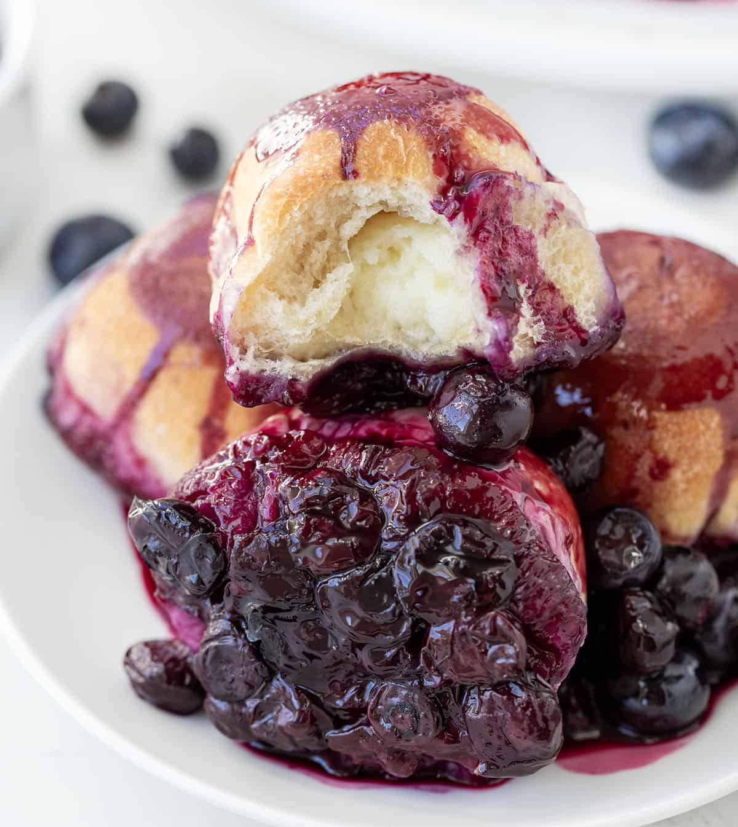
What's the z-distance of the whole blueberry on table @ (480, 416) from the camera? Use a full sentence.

Seen from the camera, the whole blueberry on table @ (480, 416) lies at a depth of 23 cm.

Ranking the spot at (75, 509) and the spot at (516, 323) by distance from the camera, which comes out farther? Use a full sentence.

For the spot at (75, 509) versus the spot at (516, 323), the deeper object is the spot at (75, 509).

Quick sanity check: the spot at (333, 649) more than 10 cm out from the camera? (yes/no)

Yes.

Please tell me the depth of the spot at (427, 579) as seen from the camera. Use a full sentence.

The spot at (427, 579) is at a depth of 23 cm.

